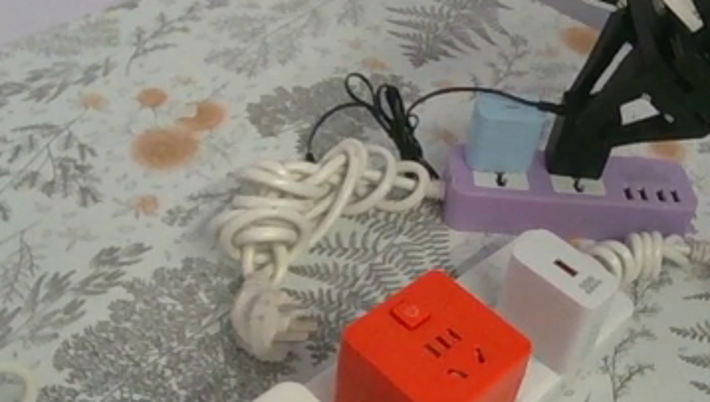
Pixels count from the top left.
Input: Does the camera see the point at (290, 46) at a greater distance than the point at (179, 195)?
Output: yes
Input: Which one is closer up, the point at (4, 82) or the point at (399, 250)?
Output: the point at (399, 250)
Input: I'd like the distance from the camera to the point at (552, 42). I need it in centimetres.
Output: 70.4 cm
